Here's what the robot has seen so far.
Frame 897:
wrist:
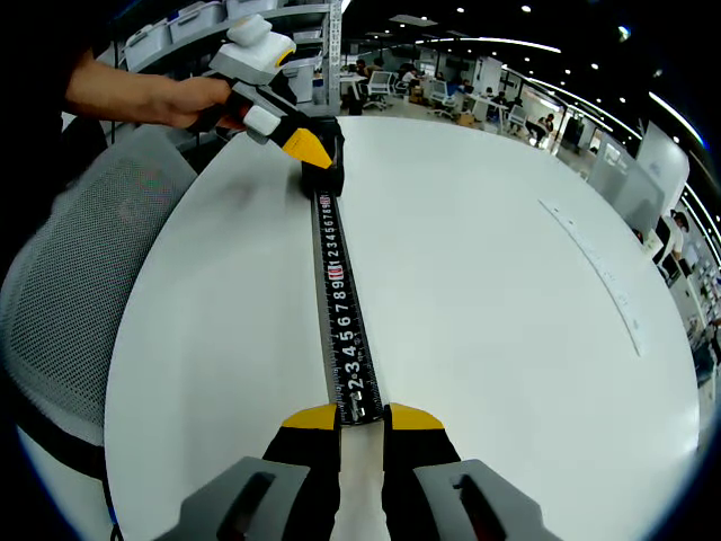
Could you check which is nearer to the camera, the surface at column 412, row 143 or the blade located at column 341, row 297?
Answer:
the blade located at column 341, row 297
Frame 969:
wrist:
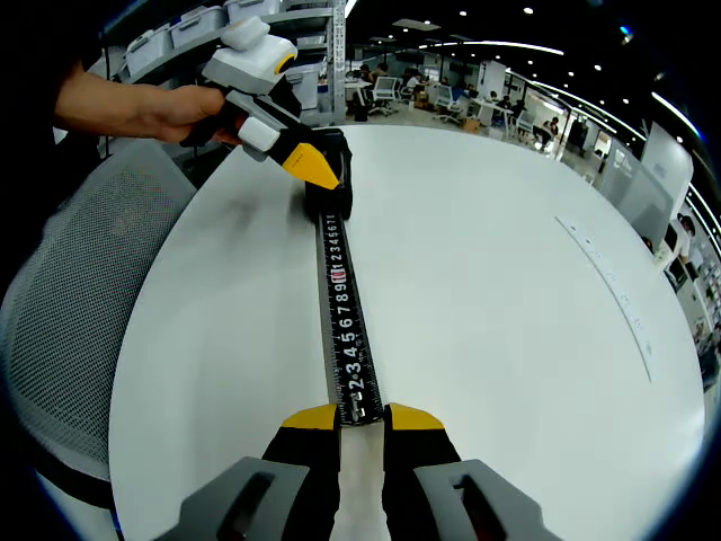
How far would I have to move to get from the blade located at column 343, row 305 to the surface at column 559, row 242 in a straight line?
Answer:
31.0 centimetres
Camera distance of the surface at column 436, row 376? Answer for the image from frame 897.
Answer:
14.0 centimetres
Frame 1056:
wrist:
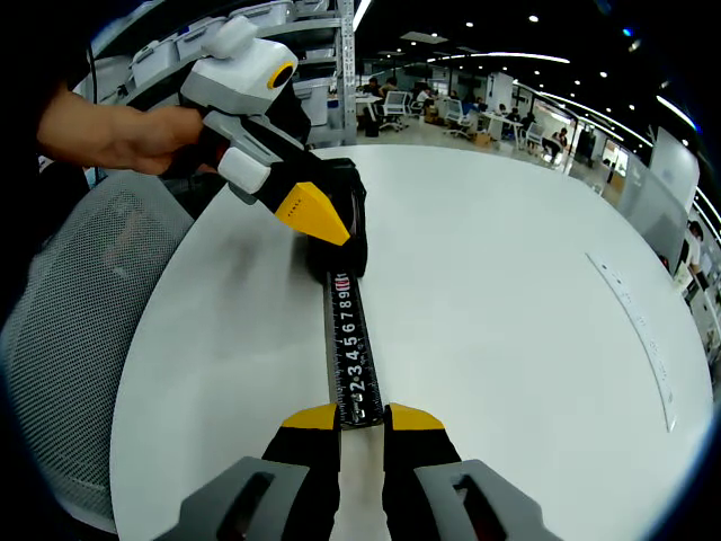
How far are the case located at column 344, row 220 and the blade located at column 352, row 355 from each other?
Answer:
9.9 centimetres
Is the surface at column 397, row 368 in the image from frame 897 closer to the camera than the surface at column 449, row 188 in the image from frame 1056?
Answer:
yes
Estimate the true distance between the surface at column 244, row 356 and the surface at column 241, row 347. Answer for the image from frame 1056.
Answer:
0.8 centimetres
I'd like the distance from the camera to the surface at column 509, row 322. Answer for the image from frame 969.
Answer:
16.7 centimetres
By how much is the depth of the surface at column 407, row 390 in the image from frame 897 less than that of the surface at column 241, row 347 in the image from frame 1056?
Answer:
2.3 centimetres
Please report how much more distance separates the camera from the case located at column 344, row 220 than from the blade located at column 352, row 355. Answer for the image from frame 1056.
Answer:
4.1 centimetres
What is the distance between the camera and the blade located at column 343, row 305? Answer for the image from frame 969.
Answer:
15.8 centimetres
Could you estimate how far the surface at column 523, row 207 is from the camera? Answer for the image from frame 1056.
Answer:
31.4 centimetres
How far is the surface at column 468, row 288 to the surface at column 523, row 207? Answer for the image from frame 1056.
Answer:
24.9 centimetres
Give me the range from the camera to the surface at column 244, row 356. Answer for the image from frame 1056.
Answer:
15.2 centimetres
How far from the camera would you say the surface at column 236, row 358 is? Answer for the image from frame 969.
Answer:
14.4 centimetres
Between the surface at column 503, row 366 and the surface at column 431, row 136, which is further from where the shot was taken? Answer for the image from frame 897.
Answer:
the surface at column 431, row 136
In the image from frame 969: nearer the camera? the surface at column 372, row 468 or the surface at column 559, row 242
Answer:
the surface at column 372, row 468
